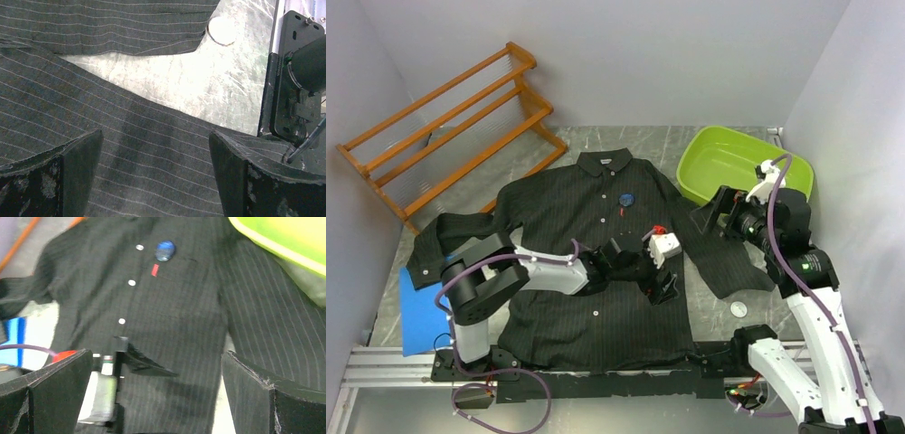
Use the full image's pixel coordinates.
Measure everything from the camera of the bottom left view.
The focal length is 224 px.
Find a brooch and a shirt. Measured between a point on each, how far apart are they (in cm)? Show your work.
Brooch: at (165, 250), depth: about 45.5 cm
Shirt: at (184, 317), depth: about 40.2 cm
Gap across the image: about 14.3 cm
Depth gap = 45.5 - 40.2 = 5.3 cm
Distance = sqrt(gap across the image^2 + depth gap^2) = sqrt(14.3^2 + 5.3^2) = 15.3 cm
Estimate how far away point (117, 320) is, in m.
0.48
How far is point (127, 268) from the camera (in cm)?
49.0
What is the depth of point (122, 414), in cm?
30.8
